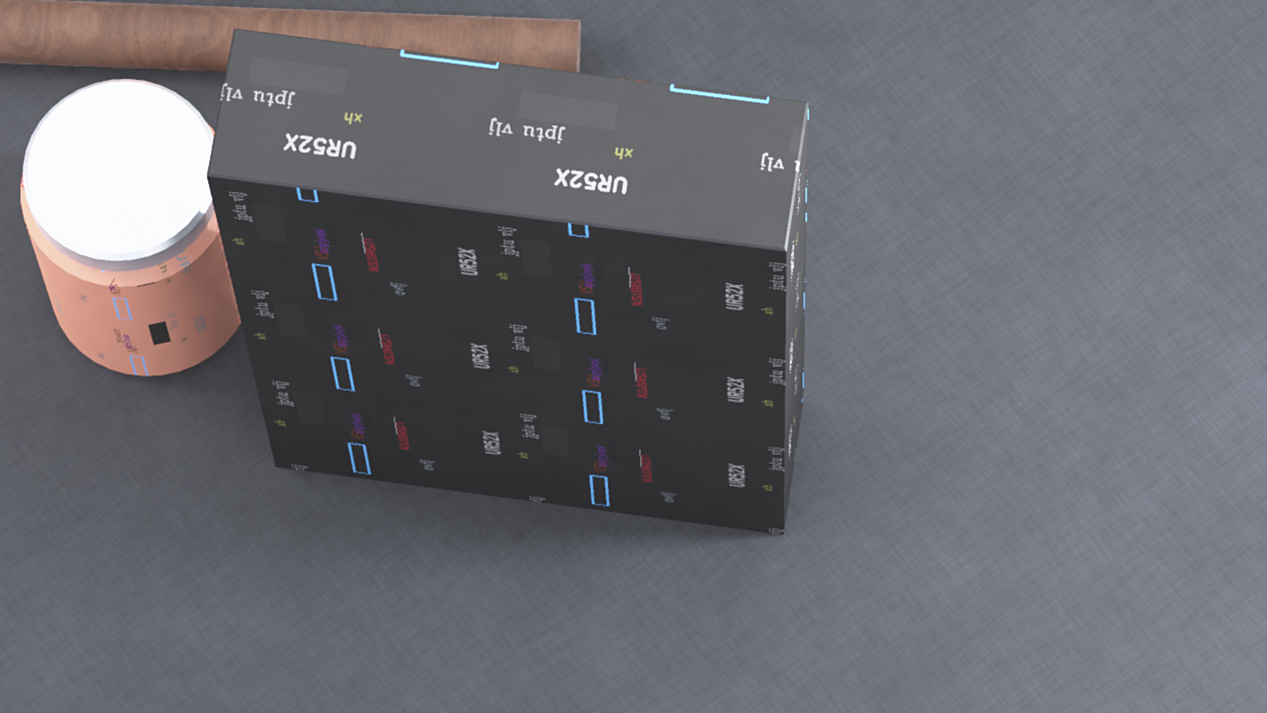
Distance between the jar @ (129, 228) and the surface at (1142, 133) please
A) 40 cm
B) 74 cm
A)
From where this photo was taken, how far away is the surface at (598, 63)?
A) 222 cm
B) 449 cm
A)
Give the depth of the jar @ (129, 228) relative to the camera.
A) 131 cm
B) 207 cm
B)
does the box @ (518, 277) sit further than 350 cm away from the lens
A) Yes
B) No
B)
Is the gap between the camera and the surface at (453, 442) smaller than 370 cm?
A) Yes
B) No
A)
